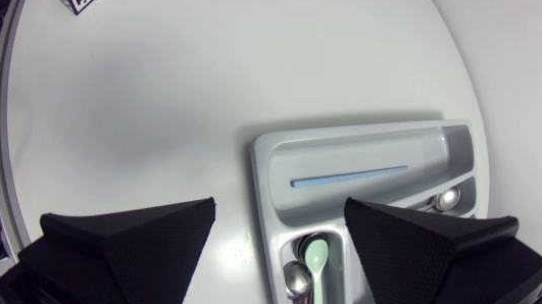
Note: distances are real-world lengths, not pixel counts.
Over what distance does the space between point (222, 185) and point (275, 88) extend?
0.366ft

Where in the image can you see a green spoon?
(315,258)

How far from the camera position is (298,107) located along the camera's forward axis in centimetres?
24.1

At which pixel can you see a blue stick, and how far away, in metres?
[348, 176], 0.248 metres

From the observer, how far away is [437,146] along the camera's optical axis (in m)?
0.315

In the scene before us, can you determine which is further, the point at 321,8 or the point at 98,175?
the point at 321,8

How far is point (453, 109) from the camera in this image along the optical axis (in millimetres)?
355

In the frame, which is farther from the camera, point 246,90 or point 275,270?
point 246,90

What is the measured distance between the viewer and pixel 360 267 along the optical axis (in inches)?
9.06

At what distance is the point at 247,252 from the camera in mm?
209

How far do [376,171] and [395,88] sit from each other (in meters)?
0.134

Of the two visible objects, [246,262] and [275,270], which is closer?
[275,270]

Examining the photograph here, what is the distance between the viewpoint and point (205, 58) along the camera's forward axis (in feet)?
0.705

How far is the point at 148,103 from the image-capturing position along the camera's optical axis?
7.63 inches

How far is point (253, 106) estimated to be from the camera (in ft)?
0.741

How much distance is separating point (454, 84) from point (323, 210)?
428 millimetres

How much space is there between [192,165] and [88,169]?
0.107 m

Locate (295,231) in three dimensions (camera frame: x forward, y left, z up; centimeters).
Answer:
(18.8, -2.0, -6.7)

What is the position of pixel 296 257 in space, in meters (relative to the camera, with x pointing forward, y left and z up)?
(0.217, -0.025, -0.107)
